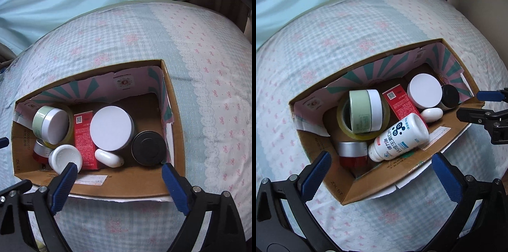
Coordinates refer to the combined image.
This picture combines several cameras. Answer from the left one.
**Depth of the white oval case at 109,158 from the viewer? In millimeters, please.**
170 mm

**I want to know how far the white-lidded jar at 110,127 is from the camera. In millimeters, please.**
173 mm

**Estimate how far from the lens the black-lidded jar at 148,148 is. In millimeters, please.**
166 mm

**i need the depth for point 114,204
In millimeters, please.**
201 mm

